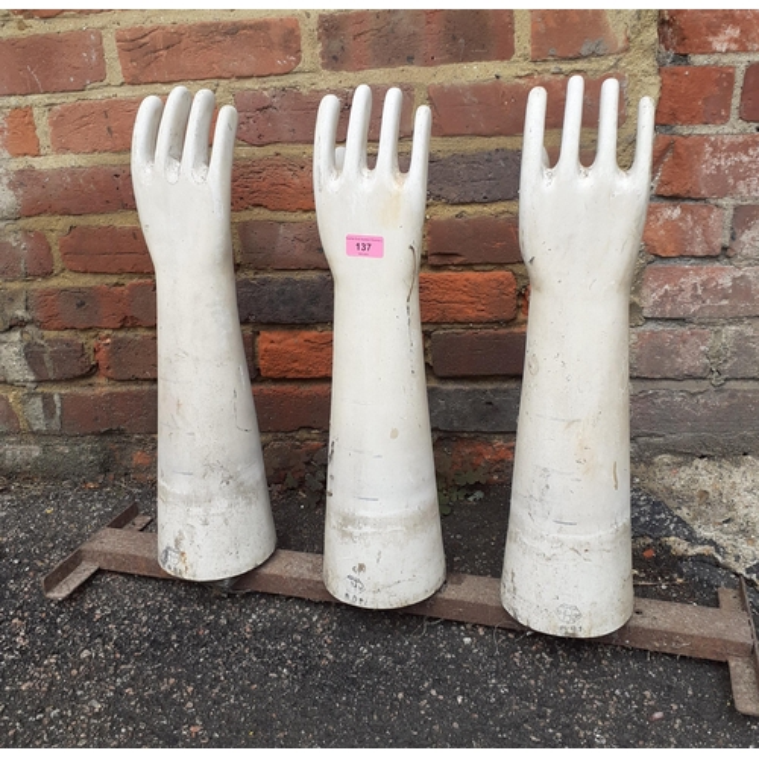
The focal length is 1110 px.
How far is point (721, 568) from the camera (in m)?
1.216
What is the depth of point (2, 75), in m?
1.291
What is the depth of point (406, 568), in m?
1.119
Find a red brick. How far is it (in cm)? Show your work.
Location: (413, 38)
Endpoints: (319, 41), (513, 34)
Apparent span = sqrt((513 - 319)**2 + (41 - 34)**2) = 194 px
Actual span ~ 21.5 cm
Distance from the camera = focal length * actual span / apparent span = 1110 * 21.5 / 194 = 123.0 cm
